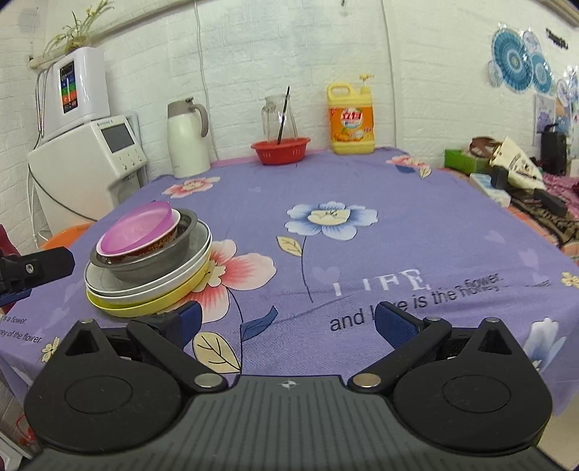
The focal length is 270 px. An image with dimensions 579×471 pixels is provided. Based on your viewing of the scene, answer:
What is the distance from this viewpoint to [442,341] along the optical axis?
7.4 centimetres

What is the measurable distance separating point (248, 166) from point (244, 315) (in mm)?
630

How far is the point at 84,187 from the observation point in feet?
2.31

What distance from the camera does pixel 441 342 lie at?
0.07m

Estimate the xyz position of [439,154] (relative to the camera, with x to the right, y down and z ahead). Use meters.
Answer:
(0.595, -0.326, 0.925)

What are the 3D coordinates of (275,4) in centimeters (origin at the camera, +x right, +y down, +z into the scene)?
(-5.0, -79.5, 67.2)

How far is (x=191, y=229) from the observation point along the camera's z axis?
0.929ft

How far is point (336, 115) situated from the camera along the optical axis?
775 mm

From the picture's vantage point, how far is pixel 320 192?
0.52m

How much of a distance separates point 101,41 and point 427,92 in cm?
130.0

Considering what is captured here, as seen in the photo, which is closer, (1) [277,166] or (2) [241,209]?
(2) [241,209]

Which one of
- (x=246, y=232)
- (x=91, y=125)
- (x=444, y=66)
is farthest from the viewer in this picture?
(x=444, y=66)

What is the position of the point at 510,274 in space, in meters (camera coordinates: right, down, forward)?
(0.247, 0.043, 0.227)

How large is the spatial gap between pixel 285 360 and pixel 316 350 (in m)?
0.02

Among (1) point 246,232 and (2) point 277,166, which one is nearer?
(1) point 246,232

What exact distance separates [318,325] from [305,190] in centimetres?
36.1

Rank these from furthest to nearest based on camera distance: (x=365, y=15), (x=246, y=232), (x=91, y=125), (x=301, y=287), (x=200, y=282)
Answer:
(x=365, y=15) > (x=91, y=125) > (x=246, y=232) > (x=200, y=282) > (x=301, y=287)

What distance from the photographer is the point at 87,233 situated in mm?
485

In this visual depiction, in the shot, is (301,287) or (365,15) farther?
(365,15)

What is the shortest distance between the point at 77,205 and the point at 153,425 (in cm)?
101.5

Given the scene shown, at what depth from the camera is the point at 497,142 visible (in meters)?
0.74

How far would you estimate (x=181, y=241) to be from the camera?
26.6 centimetres

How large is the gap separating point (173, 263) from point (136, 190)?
821mm
